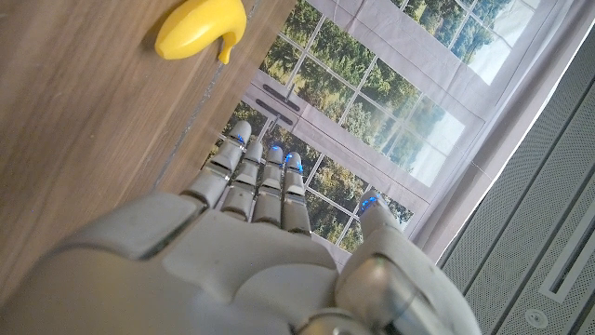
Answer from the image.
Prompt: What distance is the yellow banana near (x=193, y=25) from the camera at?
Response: 0.191 m

